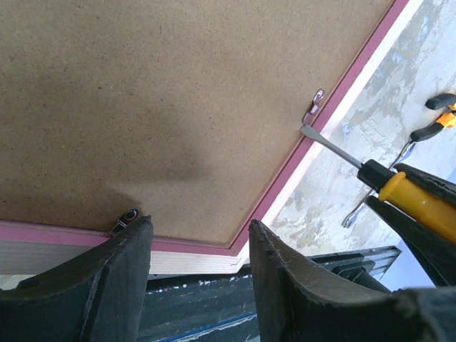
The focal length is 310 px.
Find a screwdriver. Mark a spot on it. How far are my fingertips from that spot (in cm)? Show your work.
Where the fingertips would meet: pixel (200, 224), depth ≈ 14.8 cm
Screwdriver: pixel (435, 214), depth ≈ 14.4 cm
Ahead = object depth - fingertip depth = 14.4 - 14.8 = -0.4 cm
Right of the fingertips ≈ 11.2 cm
Down from the fingertips ≈ -0.5 cm
Straight-line distance = sqrt(ahead^2 + right^2 + down^2) = sqrt((-0.4)^2 + 11.2^2 + (-0.5)^2) = 11.2 cm
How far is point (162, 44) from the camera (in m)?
0.111
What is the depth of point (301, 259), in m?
0.094
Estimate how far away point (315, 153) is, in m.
0.201
